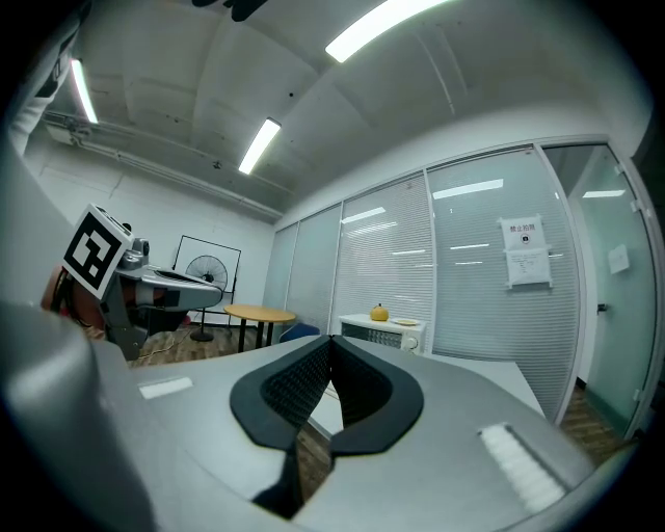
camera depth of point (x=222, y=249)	2.7 metres
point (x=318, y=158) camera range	2.7 metres
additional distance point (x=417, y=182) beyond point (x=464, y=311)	0.5 metres
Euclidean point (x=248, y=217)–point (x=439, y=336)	3.9 metres
